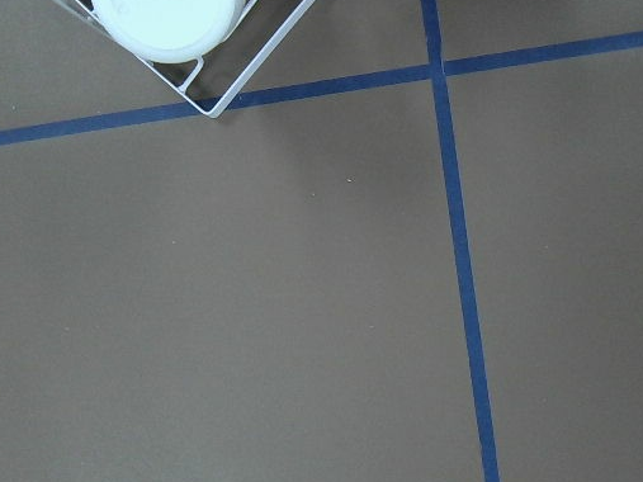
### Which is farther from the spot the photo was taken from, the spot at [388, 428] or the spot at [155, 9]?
The spot at [388, 428] is farther.

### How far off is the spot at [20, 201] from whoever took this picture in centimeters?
It's about 41.8 centimetres away.

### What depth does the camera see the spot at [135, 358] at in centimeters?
41.5 centimetres from the camera.

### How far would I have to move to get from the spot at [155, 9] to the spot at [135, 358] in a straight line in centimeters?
Best guess: 25.7 centimetres.

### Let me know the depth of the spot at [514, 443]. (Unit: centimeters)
About 39.0 centimetres from the camera.

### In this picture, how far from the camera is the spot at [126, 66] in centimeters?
It's 40.5 centimetres away.

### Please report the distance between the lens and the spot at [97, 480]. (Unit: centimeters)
42.3 centimetres, roughly.

